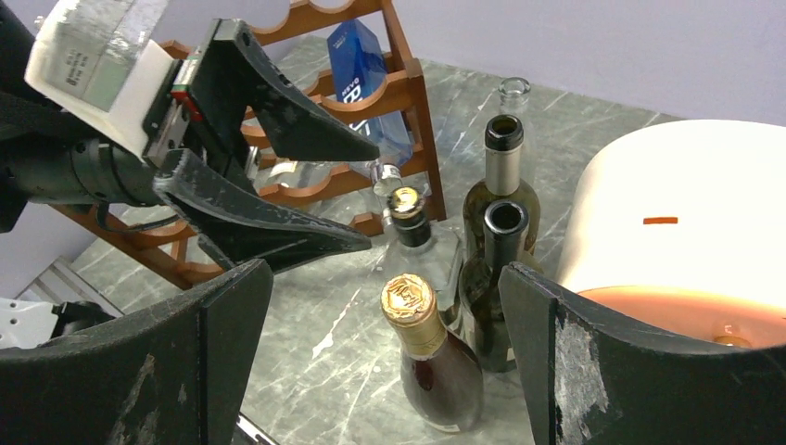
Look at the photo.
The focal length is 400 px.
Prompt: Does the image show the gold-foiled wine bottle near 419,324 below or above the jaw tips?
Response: Below.

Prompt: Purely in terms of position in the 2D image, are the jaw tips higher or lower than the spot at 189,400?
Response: Higher.

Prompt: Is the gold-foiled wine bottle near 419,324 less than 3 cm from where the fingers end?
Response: Nope.

